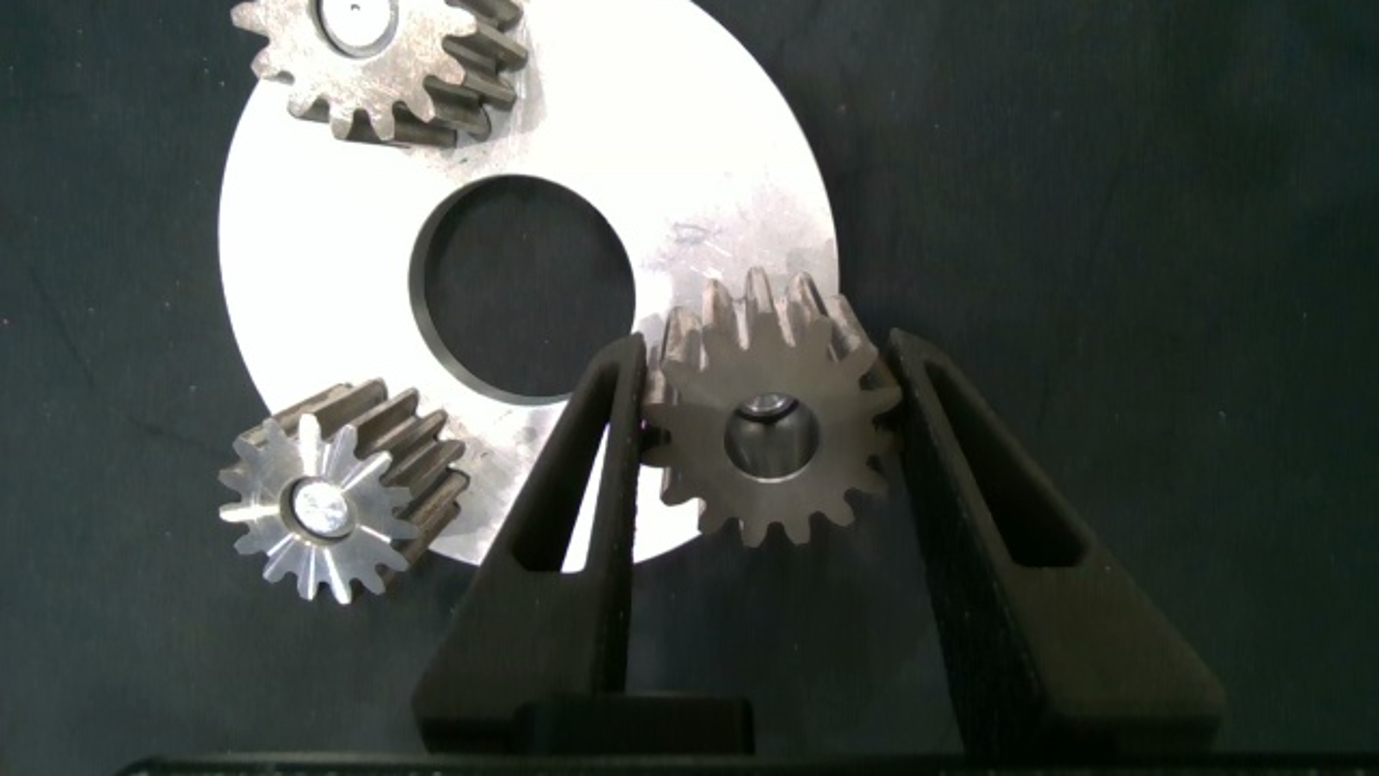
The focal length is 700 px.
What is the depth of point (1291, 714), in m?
0.177
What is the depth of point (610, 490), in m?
0.086
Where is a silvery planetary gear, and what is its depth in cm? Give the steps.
Pixel: (772, 386)
Opposite edges: (649, 388), (875, 426)
Span in the image = √((875 - 649)² + (426 - 388)²) = 229 px
Physical span ≈ 3.6 cm
Distance = focal length · physical span / span in the image = 700 · 3.6 / 229 = 11.0 cm
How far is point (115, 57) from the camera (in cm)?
15.0
